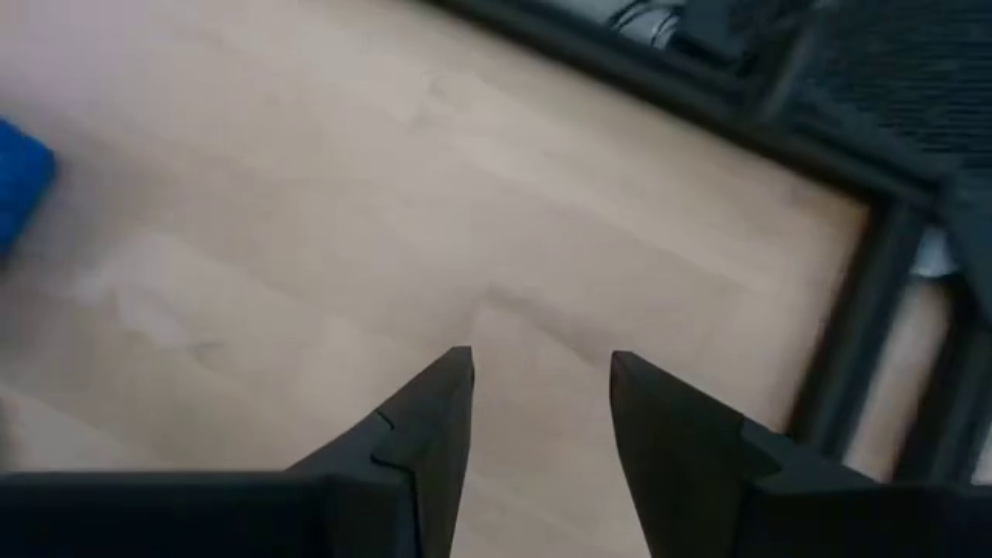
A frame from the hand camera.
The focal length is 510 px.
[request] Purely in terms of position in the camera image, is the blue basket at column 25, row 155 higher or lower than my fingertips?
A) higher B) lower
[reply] A)
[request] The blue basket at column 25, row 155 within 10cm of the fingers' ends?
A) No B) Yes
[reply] A)
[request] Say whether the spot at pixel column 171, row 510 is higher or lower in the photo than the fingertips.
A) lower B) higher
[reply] A)
